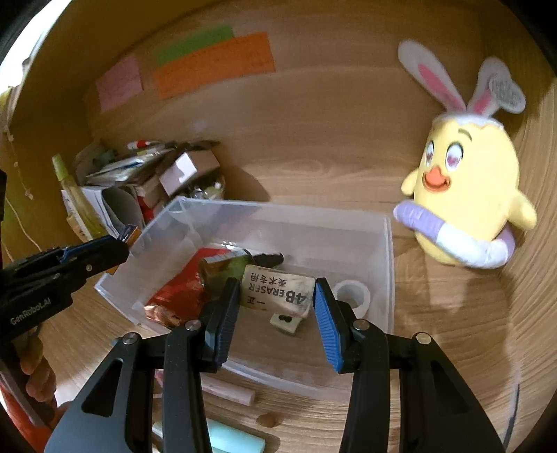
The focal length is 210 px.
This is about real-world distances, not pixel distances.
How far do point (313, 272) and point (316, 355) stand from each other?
0.318 ft

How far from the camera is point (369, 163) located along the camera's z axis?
28.4 cm

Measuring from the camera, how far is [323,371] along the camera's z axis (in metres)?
0.152

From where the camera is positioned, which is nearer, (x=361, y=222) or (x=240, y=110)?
(x=361, y=222)

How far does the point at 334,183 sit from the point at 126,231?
287 millimetres

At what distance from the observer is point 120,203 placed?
0.263 metres

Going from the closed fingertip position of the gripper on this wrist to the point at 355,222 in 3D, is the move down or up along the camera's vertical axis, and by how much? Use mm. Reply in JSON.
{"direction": "up", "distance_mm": 45}

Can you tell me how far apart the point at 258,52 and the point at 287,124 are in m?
0.116

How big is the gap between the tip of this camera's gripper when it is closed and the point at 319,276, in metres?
0.114

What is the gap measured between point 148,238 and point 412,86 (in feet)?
1.266

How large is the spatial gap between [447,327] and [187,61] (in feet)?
1.570

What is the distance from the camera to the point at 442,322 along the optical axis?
0.155 m

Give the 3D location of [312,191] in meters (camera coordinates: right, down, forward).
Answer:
(0.061, -0.065, 0.339)

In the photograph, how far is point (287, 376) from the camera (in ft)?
0.506

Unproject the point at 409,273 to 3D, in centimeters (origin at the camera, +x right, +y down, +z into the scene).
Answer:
(15.7, 4.9, 21.1)

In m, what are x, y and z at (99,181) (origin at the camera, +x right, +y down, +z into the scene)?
(-0.287, -0.082, 0.257)

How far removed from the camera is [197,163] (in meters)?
0.283

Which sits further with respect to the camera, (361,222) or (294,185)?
(294,185)

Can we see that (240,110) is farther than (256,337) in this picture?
Yes

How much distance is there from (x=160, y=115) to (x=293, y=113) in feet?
0.769

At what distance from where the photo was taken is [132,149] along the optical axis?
0.344 meters

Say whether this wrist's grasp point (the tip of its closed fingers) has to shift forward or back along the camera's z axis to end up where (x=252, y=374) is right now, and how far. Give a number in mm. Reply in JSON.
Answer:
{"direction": "back", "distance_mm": 31}

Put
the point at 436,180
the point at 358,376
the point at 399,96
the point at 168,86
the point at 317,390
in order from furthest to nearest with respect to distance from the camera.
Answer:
the point at 168,86
the point at 399,96
the point at 436,180
the point at 317,390
the point at 358,376

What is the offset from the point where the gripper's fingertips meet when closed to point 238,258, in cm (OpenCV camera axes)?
(-3.6, -1.1, 7.7)

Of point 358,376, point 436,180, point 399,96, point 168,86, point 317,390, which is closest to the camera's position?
point 358,376

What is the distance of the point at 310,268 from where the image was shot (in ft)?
0.797

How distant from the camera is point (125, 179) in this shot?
9.22 inches
